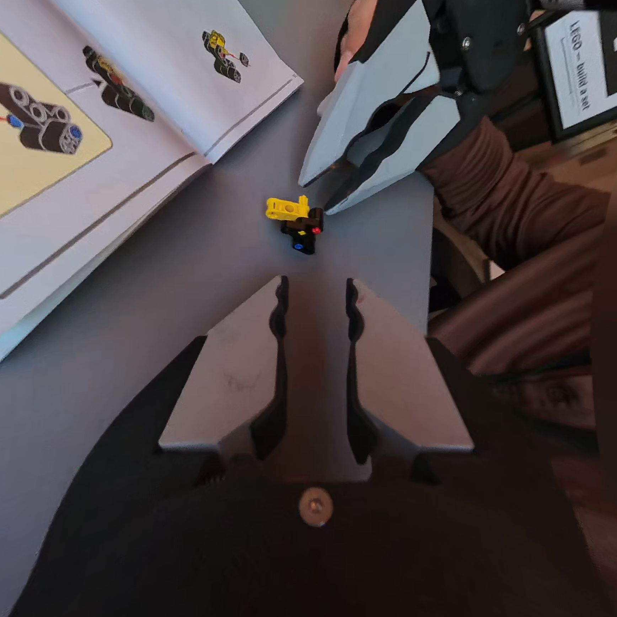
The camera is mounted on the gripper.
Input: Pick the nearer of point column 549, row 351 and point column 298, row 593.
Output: Point column 298, row 593
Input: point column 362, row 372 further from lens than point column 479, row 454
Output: Yes
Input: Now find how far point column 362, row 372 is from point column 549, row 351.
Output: 27.4 cm
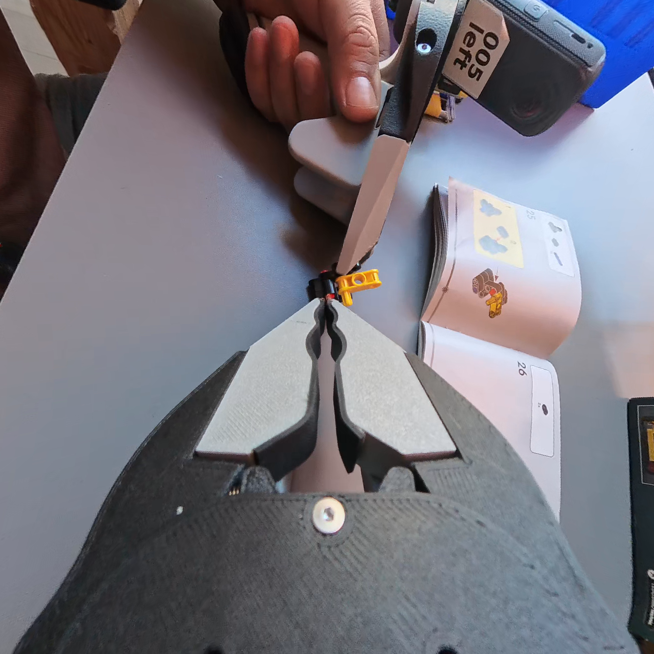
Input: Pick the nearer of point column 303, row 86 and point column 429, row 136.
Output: Point column 303, row 86
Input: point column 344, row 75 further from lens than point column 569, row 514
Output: No
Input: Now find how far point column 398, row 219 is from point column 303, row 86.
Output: 9.7 cm
